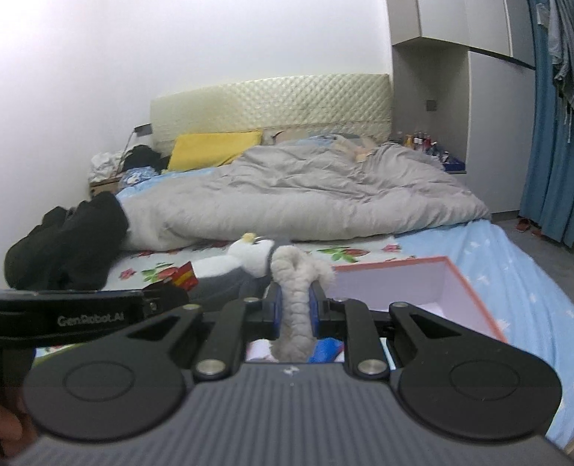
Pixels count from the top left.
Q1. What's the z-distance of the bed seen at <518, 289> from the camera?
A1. 46.5 centimetres

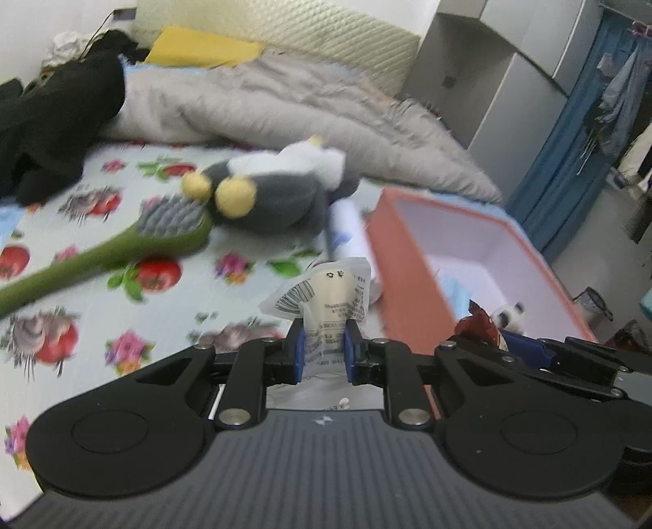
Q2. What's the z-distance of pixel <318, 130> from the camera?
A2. 66.2 centimetres

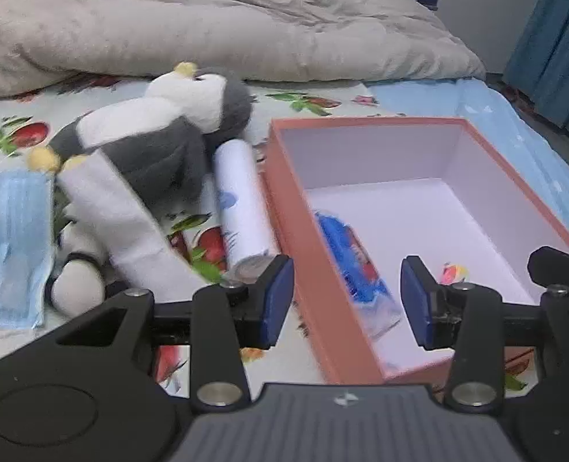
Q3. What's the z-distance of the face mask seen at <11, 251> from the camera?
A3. 40.8 centimetres

